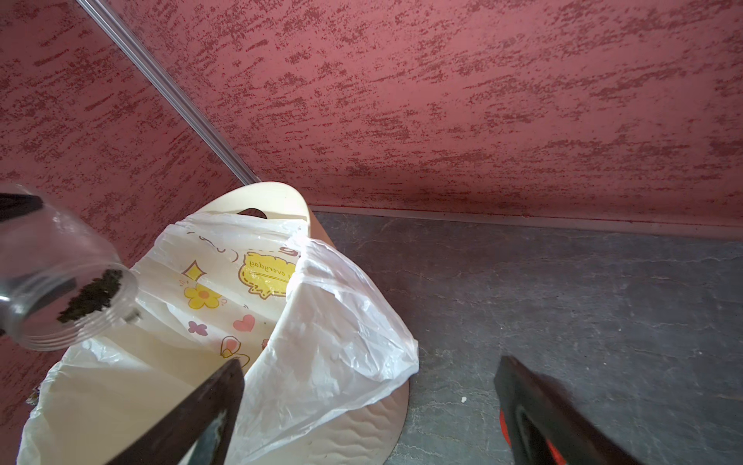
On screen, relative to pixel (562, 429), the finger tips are higher.
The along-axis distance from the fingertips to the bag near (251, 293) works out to 20.5 cm.
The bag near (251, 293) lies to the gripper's left.
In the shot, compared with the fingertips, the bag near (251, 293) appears higher.
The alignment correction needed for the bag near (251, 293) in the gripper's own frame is 15.3 cm left and 13.5 cm down.
